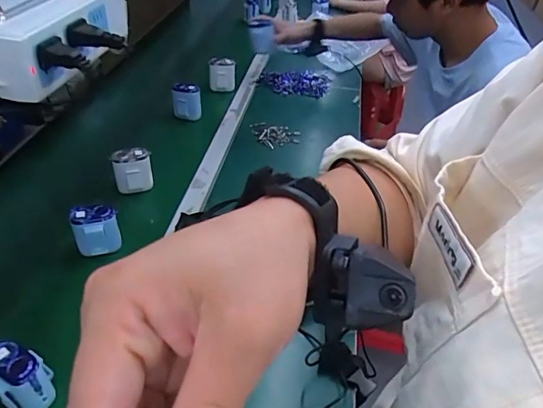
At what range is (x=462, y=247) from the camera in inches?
7.15

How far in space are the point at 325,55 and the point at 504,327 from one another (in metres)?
1.306

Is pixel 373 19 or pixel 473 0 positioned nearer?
pixel 473 0

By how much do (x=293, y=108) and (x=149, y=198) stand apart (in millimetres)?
473

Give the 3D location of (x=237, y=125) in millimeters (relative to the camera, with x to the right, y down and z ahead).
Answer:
(-82, -189, 1049)

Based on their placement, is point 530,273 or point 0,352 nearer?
point 530,273

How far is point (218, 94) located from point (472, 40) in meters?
0.657

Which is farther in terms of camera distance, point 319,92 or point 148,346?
point 319,92

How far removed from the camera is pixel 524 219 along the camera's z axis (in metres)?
0.182

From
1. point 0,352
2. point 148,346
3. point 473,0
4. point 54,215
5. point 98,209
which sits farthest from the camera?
point 54,215

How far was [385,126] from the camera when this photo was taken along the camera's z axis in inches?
93.36

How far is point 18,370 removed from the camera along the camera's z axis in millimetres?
496

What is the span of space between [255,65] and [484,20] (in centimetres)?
61.5

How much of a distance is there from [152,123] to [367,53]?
83.2 cm

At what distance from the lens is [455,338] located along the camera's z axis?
0.171 metres

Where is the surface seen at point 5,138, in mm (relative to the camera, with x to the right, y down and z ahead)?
(-538, -132, 878)

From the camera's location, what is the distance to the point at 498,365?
0.155 m

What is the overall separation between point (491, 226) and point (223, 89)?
3.533ft

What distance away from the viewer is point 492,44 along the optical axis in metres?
0.831

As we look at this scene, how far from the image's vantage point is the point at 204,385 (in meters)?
0.132

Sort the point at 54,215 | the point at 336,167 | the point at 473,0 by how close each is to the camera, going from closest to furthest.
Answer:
the point at 336,167
the point at 473,0
the point at 54,215

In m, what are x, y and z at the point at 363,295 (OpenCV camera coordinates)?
(0.038, 0.038, 0.180)

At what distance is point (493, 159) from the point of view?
8.42 inches
